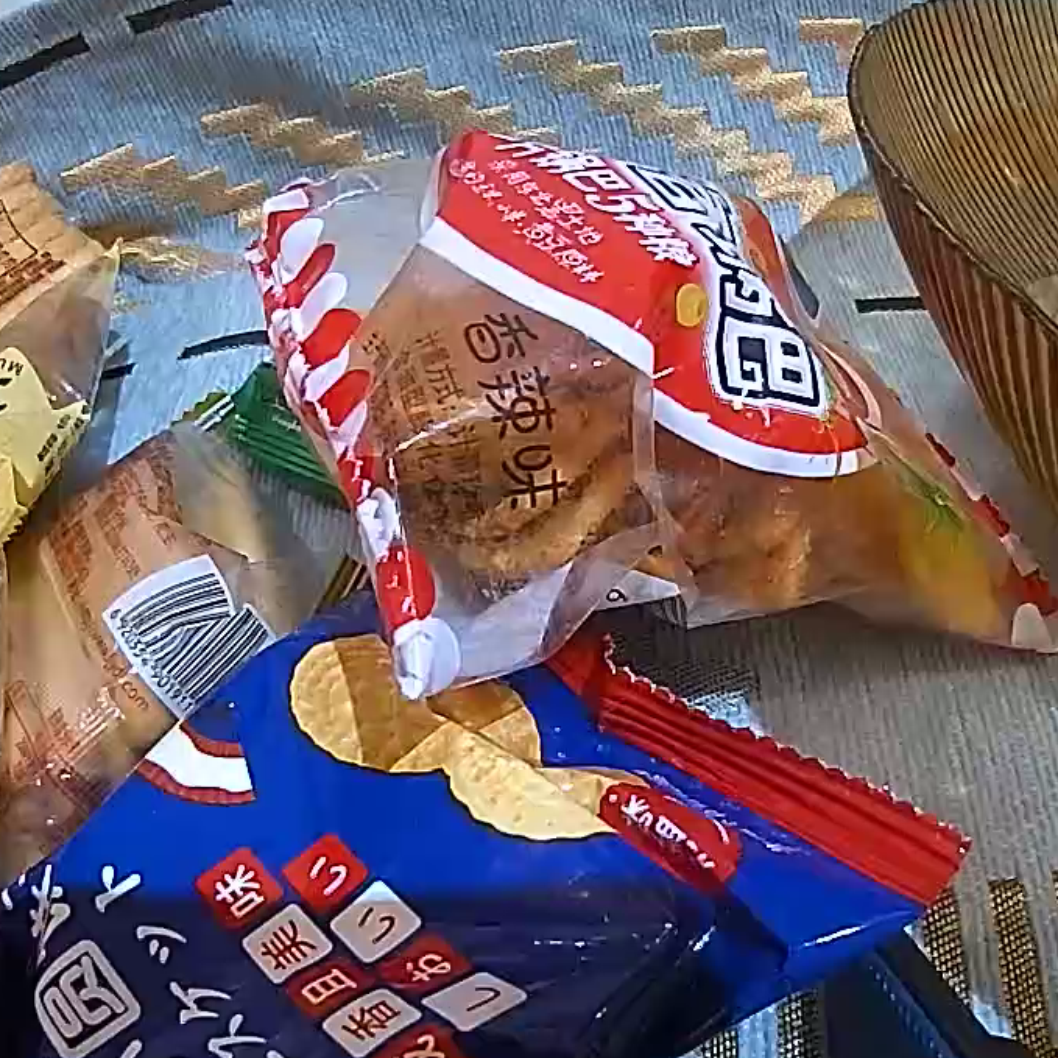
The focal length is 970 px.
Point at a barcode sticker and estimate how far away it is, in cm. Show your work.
Position in the image: (179, 625)
Opposite edges: (135, 671), (228, 588)
Size in the image = √((228 - 135)² + (671 - 588)²) = 125 px
Actual size ≈ 1.7 cm
Depth = focal length · actual size / size in the image = 970 · 1.7 / 125 = 13.2 cm
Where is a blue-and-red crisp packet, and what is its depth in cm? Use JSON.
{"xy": [370, 949], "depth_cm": 8.7}
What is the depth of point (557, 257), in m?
0.103
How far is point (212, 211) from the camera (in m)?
0.236
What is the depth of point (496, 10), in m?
0.198
